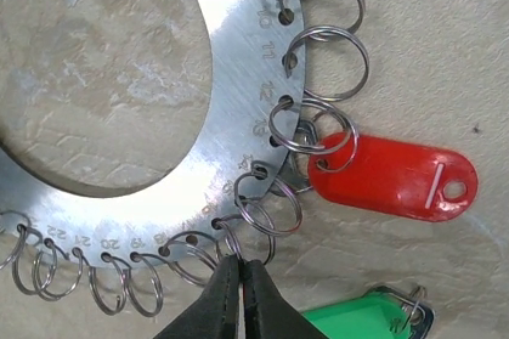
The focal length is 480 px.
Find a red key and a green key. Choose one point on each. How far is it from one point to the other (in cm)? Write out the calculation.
Red key: pixel (403, 179), depth ≈ 13.9 cm
Green key: pixel (388, 321), depth ≈ 15.7 cm
Offset in the image plane ≈ 4.5 cm
Depth offset = 15.7 - 13.9 = 1.8 cm
Distance = √(offset in the image plane² + depth offset²) = √(4.5² + 1.8²) = 4.8 cm
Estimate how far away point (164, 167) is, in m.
0.159
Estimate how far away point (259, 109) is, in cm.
14.4
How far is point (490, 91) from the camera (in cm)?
12.9
